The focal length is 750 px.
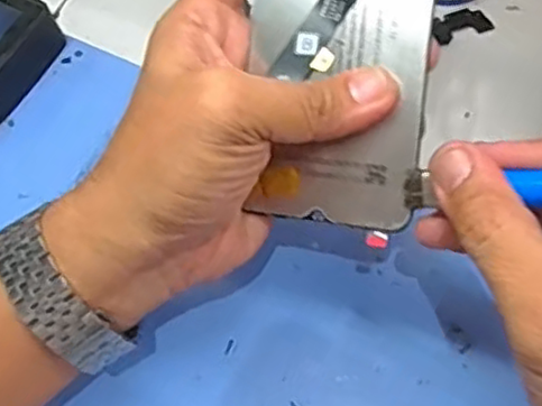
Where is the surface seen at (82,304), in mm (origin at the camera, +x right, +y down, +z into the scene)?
(-66, 35, 274)

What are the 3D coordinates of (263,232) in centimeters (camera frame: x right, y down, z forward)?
(-0.3, 1.1, 29.9)

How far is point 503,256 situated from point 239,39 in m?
0.133

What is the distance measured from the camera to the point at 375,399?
33.0 cm

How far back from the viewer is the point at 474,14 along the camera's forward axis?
1.392 ft

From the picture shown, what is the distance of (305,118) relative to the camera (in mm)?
259

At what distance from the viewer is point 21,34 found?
39.3cm

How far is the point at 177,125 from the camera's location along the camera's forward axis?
24.5cm

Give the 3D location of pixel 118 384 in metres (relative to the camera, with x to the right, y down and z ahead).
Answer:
(-0.066, 0.078, 0.341)

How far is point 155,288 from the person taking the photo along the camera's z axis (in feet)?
0.934

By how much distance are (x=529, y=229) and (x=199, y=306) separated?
0.173 metres

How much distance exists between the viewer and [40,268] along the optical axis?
0.271 meters

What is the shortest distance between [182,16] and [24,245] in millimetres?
102

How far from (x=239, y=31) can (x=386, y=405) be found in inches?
6.67

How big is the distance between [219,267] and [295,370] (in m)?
0.075

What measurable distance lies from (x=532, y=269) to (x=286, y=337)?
15.0 cm

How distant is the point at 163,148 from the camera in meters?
0.247

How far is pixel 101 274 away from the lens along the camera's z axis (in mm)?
272
